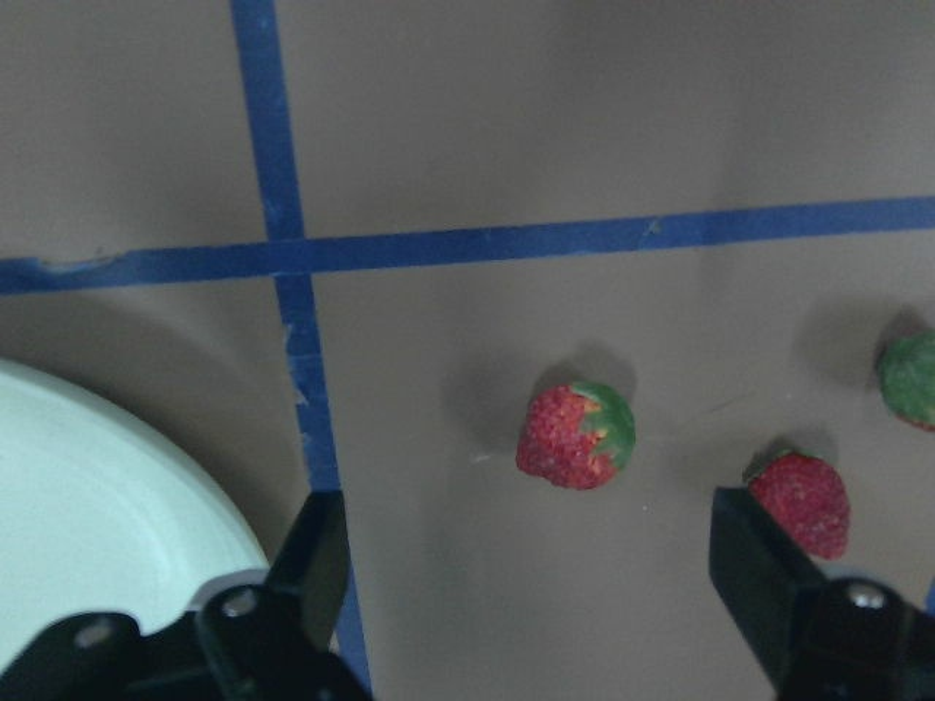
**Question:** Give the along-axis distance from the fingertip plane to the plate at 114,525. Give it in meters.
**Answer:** 0.040 meters

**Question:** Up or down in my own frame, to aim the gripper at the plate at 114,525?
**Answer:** down

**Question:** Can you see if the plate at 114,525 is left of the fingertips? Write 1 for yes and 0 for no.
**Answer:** 1

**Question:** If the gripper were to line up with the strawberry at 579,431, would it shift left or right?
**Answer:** right

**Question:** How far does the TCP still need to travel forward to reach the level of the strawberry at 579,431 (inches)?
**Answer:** 1.3 inches

